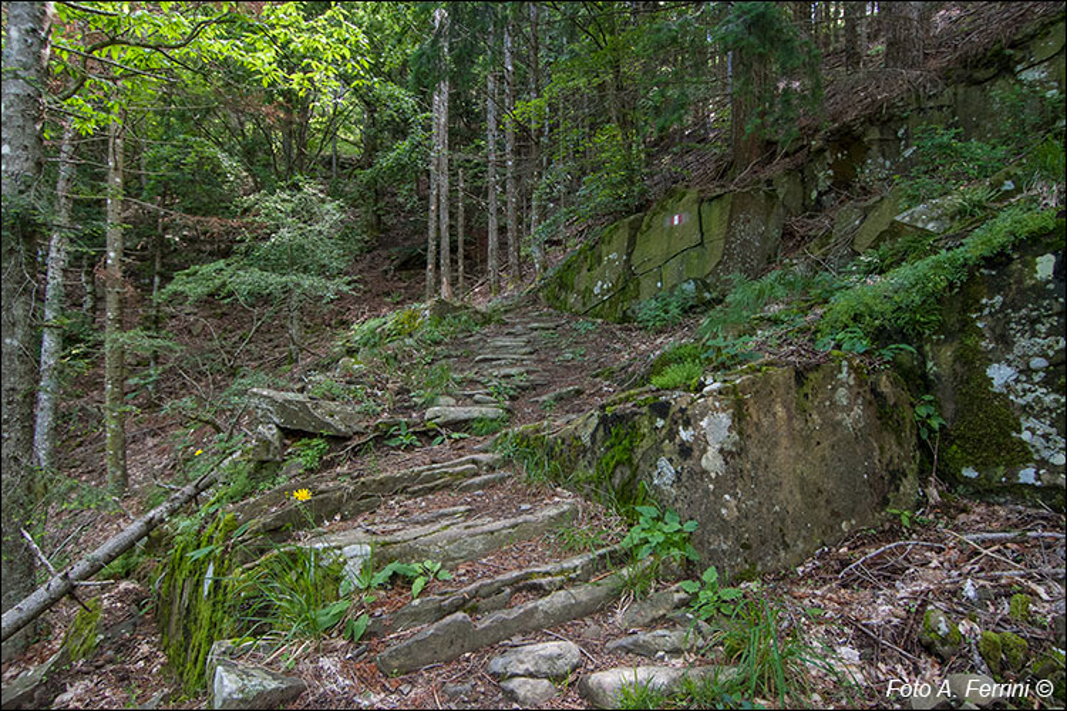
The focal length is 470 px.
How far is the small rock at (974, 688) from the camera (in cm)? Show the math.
Opposite edges: (948, 686), (1002, 692)
Actual size ≈ 24.6 cm
Size in the image = √((1002 − 948)² + (692 − 686)²) = 54 px
Depth = focal length × actual size ÷ size in the image = 470 × 24.6 ÷ 54 = 214.1 cm
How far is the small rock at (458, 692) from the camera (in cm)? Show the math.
Opposite edges: (440, 692), (473, 690)
Actual size ≈ 15.9 cm
Size in the image = √((473 − 440)² + (692 − 690)²) = 33 px
Depth = focal length × actual size ÷ size in the image = 470 × 15.9 ÷ 33 = 226.5 cm
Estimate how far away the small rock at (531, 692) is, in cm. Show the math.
Opposite edges: (500, 688), (557, 691)
Actual size ≈ 26.4 cm
Size in the image = √((557 − 500)² + (691 − 688)²) = 57 px
Depth = focal length × actual size ÷ size in the image = 470 × 26.4 ÷ 57 = 217.7 cm
